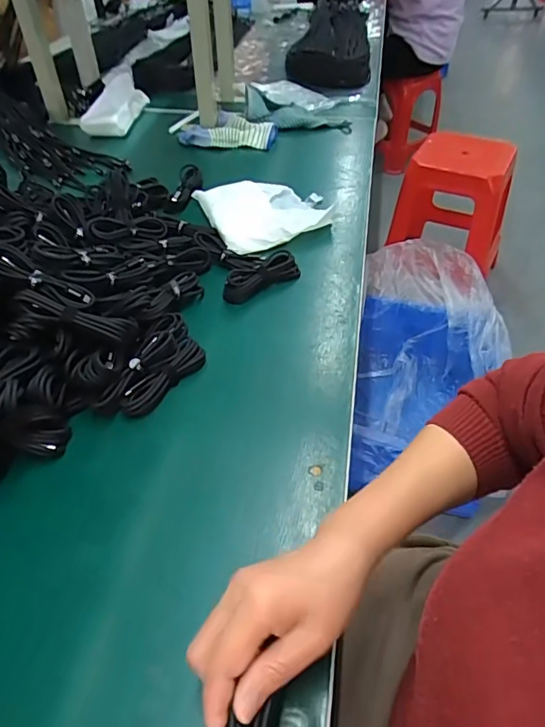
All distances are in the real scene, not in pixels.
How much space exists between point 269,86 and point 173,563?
107.5 cm

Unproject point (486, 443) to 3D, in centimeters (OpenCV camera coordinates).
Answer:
(16.8, 6.3, 38.6)

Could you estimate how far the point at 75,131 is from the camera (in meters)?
0.992

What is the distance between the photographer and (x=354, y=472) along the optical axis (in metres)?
1.132

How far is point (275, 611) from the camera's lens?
0.945 ft

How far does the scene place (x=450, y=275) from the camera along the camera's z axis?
1520 millimetres

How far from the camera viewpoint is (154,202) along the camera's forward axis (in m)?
0.768

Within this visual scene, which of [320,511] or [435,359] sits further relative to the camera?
[435,359]

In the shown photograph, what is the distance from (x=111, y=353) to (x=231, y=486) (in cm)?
18.2

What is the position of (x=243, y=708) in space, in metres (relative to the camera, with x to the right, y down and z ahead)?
(-0.016, 0.192, 0.273)

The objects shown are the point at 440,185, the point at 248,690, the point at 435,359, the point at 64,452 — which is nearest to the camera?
the point at 248,690

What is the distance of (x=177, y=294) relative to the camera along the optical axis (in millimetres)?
592

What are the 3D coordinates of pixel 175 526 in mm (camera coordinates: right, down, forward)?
(-83, 138, 416)

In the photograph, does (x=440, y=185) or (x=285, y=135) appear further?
(x=440, y=185)

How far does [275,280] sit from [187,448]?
27.3 centimetres

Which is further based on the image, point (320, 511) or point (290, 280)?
point (290, 280)

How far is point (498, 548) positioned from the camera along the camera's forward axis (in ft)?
0.784

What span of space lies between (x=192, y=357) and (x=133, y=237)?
0.681ft

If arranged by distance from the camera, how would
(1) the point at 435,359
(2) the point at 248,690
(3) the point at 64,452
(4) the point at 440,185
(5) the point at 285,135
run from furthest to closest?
1. (4) the point at 440,185
2. (1) the point at 435,359
3. (5) the point at 285,135
4. (3) the point at 64,452
5. (2) the point at 248,690

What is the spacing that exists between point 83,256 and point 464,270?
1250mm

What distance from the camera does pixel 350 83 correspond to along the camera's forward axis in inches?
45.95

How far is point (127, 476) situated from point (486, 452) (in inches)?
12.20

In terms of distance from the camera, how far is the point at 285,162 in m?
0.973
